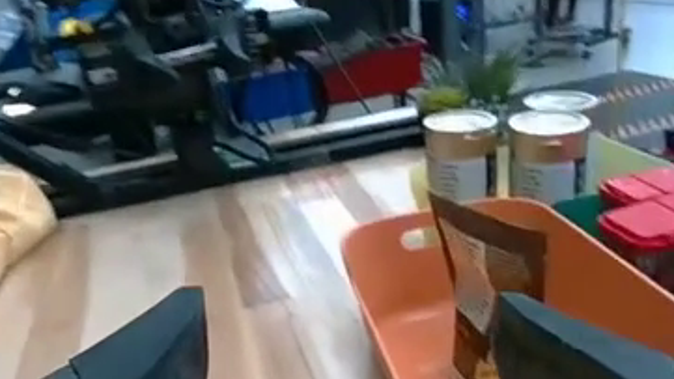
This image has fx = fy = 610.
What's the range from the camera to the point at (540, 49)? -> Roughly 4.38 m.
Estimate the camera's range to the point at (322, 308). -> Looks like 0.47 m.
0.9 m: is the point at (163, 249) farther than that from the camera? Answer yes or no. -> no
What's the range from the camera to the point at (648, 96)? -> Maybe 3.14 m.
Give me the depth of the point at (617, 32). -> Estimated at 4.33 m.
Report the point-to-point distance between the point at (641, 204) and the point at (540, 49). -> 4.30 m
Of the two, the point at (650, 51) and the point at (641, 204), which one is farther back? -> My answer is the point at (650, 51).
